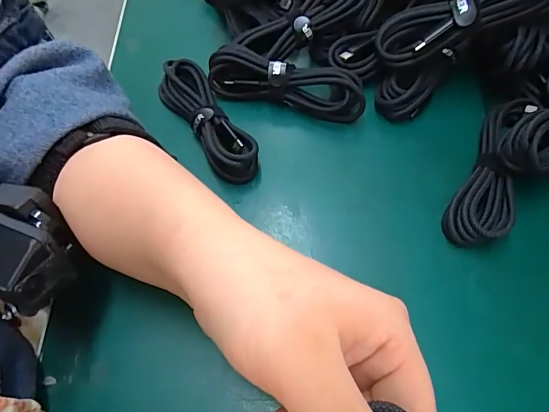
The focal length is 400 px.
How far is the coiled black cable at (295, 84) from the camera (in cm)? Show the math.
Edge pixels: (208, 66), (365, 100)
Actual span ≈ 11.7 cm
Span in the image = √((365 - 208)² + (100 - 66)²) = 161 px
Distance from the camera = focal length × actual span / span in the image = 400 × 11.7 / 161 = 29.1 cm
